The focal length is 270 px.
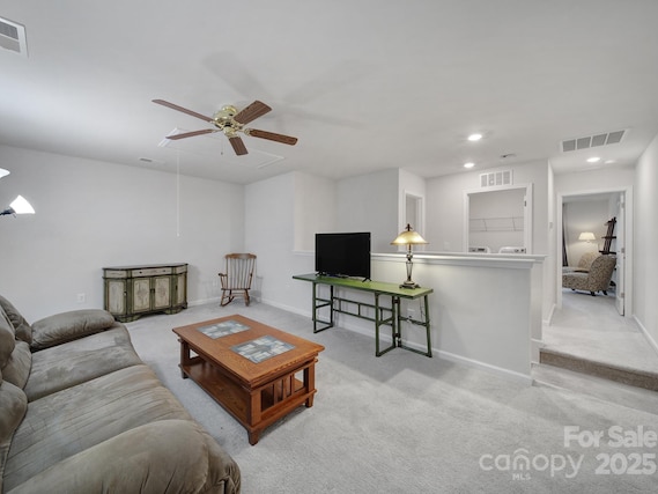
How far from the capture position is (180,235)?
5.03m

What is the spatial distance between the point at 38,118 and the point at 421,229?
18.8ft

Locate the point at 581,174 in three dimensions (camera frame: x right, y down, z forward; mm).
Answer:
(4308, -1257, 4991)

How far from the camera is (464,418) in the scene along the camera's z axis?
6.76ft

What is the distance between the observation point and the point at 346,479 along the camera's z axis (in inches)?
59.1

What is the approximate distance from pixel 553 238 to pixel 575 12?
421 cm

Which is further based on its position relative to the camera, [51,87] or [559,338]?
[559,338]

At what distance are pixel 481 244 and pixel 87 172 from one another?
835 cm

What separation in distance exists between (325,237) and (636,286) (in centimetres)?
456

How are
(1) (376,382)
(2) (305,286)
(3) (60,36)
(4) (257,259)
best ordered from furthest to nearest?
1. (4) (257,259)
2. (2) (305,286)
3. (1) (376,382)
4. (3) (60,36)

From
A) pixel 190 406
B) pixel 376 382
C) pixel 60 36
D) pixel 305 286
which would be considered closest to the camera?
pixel 60 36

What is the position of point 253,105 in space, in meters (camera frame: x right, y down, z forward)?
(-0.55, -1.01, 1.92)

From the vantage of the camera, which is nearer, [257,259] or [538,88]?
[538,88]

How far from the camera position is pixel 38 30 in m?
1.53

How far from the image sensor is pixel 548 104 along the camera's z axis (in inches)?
101

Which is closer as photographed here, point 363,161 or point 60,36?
point 60,36

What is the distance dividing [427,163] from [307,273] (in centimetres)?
264

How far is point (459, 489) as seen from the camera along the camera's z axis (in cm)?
148

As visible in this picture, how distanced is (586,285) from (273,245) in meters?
6.82

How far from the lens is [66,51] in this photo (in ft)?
5.58

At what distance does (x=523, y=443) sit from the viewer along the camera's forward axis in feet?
6.02

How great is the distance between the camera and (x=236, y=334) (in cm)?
239

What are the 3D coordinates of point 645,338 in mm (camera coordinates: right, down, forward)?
(3833, 1110, 3579)
